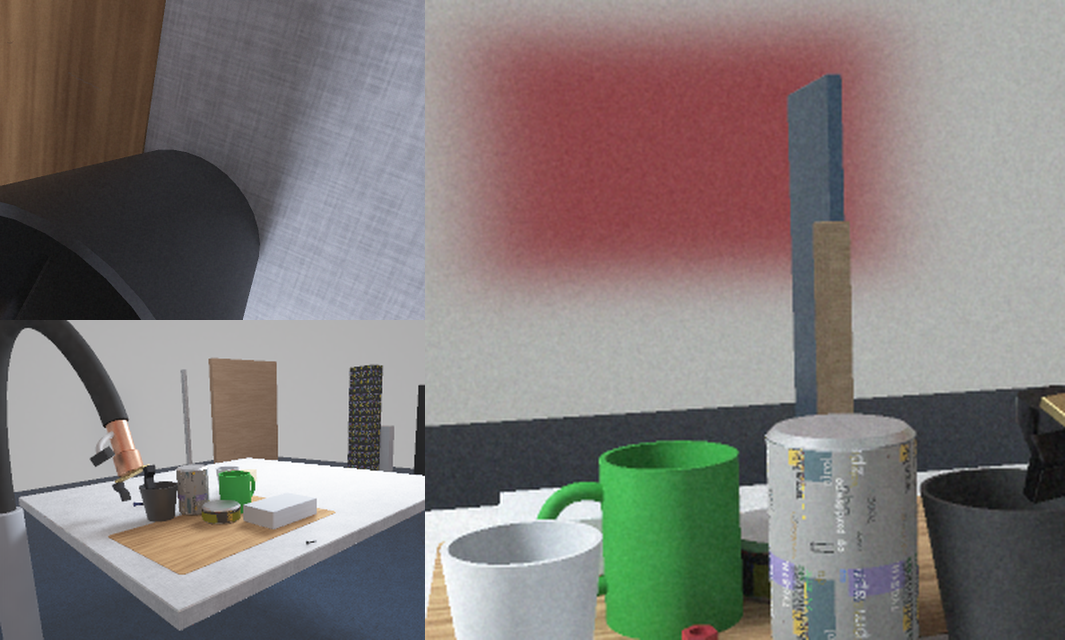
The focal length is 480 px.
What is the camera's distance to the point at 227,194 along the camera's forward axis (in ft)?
0.482

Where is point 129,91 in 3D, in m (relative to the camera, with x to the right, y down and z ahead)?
(-0.028, -0.023, 0.163)

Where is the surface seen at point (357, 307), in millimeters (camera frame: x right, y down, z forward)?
(48, 49, 156)

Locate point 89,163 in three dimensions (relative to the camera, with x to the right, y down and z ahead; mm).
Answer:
(-46, 2, 180)

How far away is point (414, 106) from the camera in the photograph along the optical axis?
0.427 feet

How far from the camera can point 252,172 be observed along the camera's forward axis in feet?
0.511

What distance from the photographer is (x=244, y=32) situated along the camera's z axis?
0.142 meters

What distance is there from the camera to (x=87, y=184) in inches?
4.31

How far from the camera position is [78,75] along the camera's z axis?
0.169 meters

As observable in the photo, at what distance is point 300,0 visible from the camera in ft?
0.438

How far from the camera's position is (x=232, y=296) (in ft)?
0.389

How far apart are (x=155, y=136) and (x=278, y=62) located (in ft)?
0.168

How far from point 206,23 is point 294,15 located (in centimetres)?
2.7

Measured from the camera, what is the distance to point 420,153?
0.134 m

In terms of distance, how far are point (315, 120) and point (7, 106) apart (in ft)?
0.393
